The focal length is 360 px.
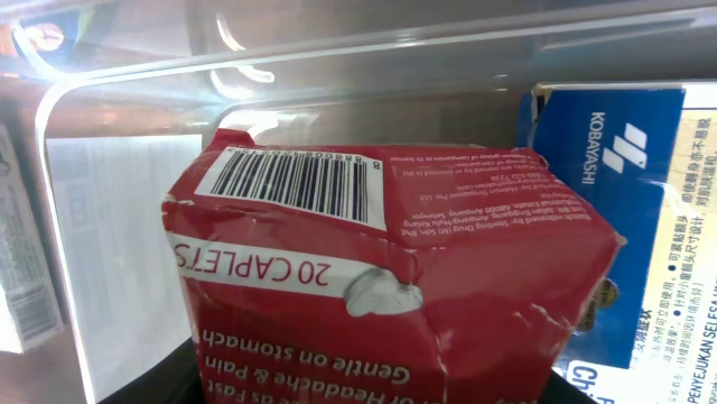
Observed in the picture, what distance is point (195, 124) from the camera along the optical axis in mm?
154

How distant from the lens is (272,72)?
141mm

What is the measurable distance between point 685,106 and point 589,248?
4.9 cm

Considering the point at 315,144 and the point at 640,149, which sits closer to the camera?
the point at 640,149

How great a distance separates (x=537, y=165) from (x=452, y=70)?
59 mm

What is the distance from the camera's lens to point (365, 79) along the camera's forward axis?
0.423 feet

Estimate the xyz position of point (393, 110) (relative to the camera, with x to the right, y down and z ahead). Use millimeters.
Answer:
(14, -31, 127)

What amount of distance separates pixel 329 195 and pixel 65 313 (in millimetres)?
228

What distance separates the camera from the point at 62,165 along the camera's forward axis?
0.312 feet

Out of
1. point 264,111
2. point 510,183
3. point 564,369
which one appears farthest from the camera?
point 264,111

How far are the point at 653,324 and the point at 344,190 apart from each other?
0.086 metres

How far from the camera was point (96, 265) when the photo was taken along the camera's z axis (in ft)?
0.344

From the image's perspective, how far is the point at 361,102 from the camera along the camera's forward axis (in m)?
0.131

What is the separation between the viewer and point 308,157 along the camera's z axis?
70mm

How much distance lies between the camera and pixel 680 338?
0.087 meters

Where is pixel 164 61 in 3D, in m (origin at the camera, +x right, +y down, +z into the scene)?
(-0.082, -0.060, 0.155)

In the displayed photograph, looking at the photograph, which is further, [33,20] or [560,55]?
[33,20]
